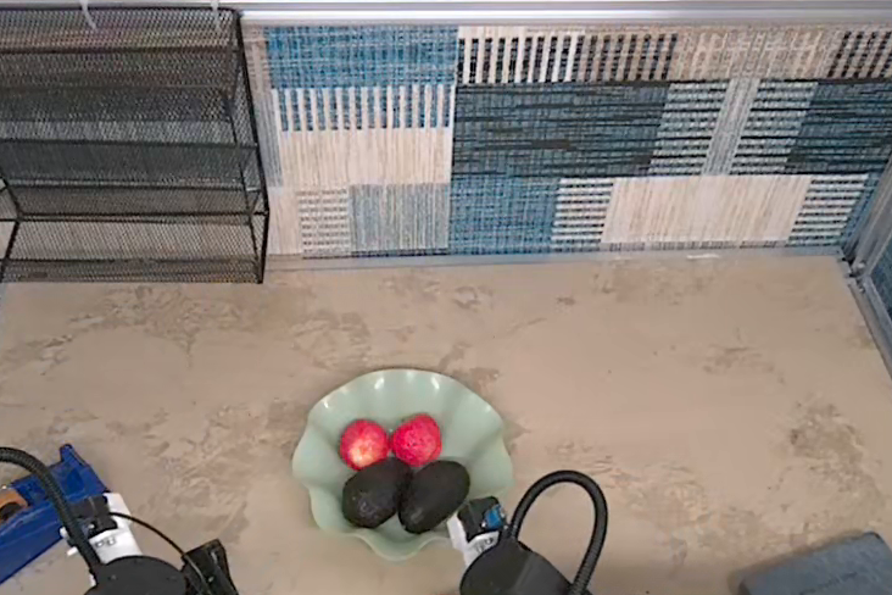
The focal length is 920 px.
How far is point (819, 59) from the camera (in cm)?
105.6
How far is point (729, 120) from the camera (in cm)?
112.1
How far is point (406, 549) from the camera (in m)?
0.916
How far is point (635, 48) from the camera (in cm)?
104.6
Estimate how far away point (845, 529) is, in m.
0.985
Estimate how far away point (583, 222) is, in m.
1.244
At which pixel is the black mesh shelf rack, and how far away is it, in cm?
(81, 143), 113.2 cm
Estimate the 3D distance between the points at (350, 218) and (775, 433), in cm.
58.8
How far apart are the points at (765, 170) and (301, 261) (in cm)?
61.6
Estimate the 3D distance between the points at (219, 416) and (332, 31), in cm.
45.4
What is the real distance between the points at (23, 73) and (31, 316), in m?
0.310
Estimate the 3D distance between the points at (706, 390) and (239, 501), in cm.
56.3
